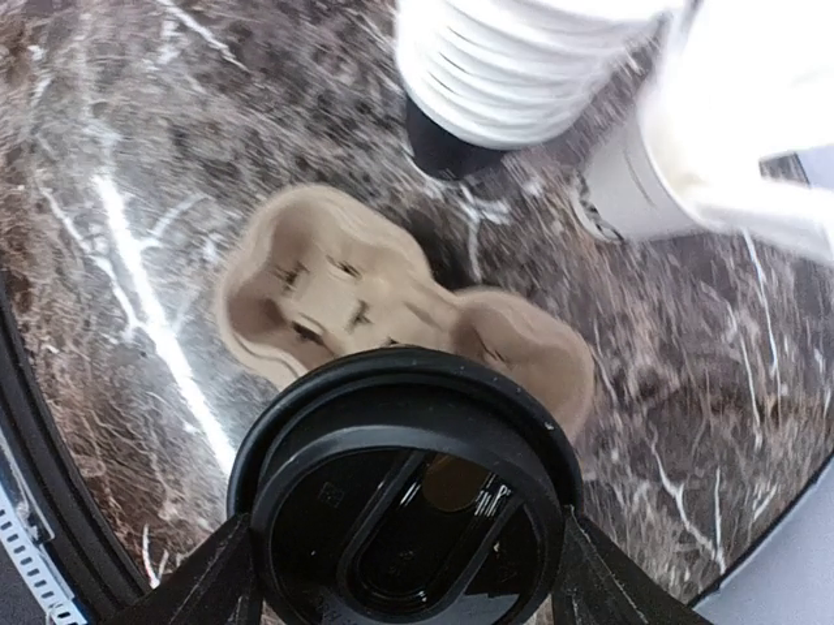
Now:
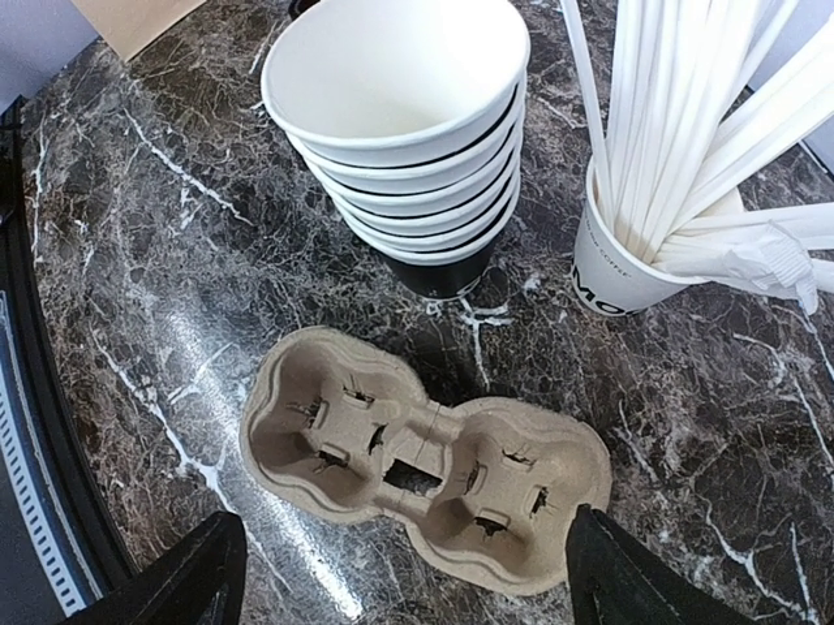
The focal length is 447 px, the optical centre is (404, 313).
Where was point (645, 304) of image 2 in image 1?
[643, 235]
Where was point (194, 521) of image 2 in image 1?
[138, 394]
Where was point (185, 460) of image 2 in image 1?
[134, 323]
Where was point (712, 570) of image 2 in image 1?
[648, 497]
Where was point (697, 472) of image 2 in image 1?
[651, 403]
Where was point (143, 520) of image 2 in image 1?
[78, 392]
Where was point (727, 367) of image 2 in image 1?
[691, 314]
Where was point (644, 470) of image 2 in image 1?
[607, 391]
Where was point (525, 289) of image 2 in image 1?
[528, 194]
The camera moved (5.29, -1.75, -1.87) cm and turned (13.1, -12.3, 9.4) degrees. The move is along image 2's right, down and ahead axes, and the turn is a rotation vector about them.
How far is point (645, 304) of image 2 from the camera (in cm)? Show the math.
In image 1: (643, 235)
Lens distortion: too large to triangulate
Depth by eye: about 23.3 cm
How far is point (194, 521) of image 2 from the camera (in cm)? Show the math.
In image 1: (138, 394)
Lens distortion: too large to triangulate
Depth by eye: about 28.1 cm
